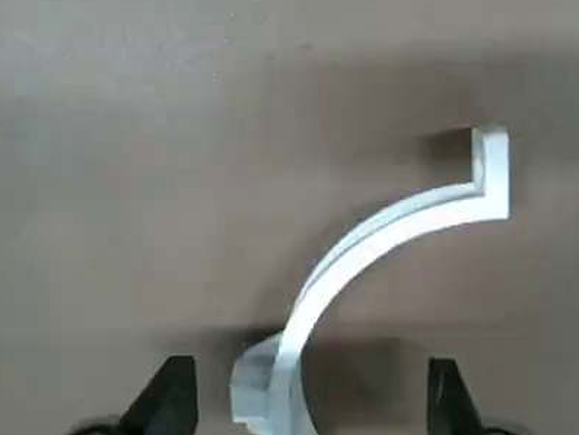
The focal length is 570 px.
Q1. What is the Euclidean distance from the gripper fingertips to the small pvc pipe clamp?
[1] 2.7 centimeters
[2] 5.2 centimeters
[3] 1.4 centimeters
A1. 3

